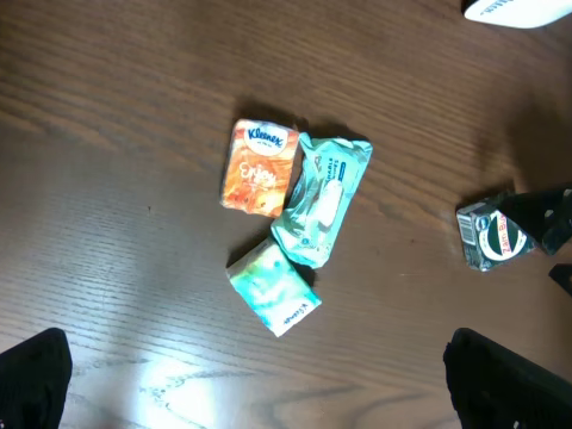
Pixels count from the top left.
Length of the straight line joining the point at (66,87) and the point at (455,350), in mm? Approx. 319 mm.
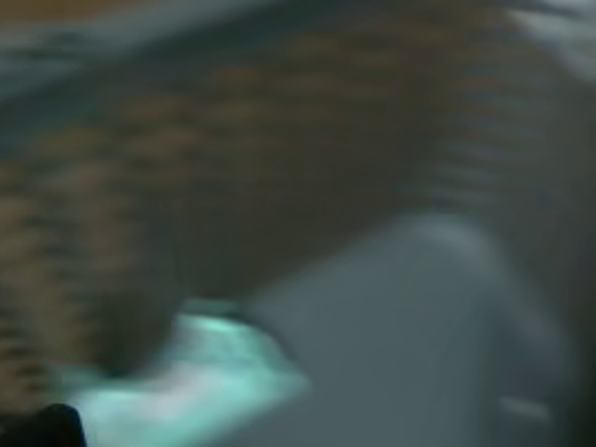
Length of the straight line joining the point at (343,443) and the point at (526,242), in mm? Approx. 172 mm.
